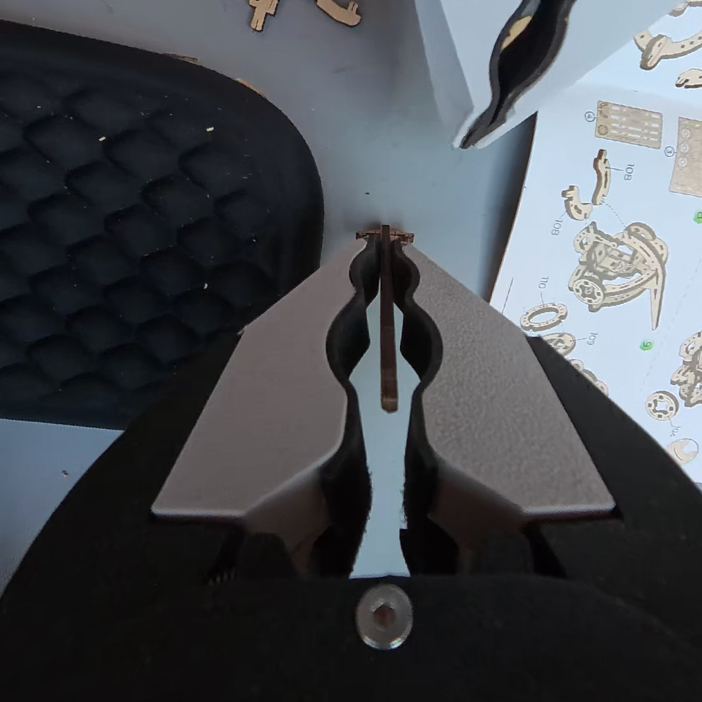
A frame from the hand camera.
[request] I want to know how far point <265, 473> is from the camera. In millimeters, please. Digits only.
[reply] 74
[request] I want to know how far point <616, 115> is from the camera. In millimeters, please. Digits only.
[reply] 143
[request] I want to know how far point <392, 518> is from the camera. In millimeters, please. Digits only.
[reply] 217
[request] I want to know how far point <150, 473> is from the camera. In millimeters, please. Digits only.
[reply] 76
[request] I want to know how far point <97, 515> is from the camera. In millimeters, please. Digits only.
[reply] 71
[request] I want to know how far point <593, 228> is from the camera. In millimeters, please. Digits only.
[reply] 155
